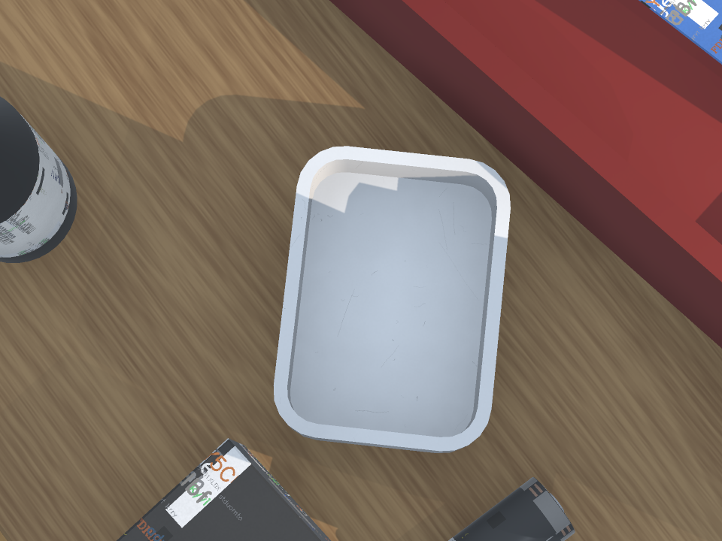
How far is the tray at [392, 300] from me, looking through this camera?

59.5 centimetres

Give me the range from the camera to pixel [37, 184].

53.5 centimetres

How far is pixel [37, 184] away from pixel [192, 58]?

10.6 centimetres

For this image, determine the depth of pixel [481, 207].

60.1 centimetres

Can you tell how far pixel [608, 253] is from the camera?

60.1 centimetres

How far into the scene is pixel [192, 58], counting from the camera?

61.3 centimetres

